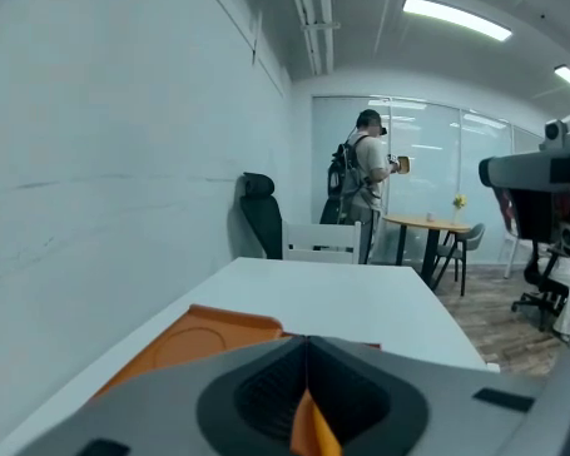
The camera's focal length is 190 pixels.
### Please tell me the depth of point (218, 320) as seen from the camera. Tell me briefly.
The depth is 22.8 cm.

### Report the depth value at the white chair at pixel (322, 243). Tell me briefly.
Close to 83.9 cm.

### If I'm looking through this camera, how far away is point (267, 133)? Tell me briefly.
Point (267, 133) sits about 163.0 cm away.

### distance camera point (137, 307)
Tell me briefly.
Somewhere near 50.7 cm.

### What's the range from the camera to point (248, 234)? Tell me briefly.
Its depth is about 133.0 cm.

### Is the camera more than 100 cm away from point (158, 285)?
No.

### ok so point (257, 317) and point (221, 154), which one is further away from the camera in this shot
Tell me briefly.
Farther: point (221, 154)

